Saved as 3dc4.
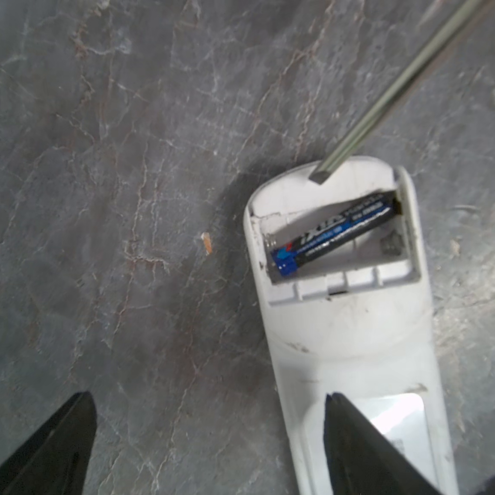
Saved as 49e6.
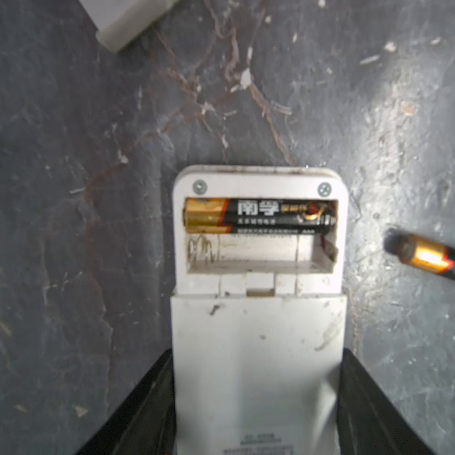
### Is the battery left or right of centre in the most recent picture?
right

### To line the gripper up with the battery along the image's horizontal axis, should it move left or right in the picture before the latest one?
right

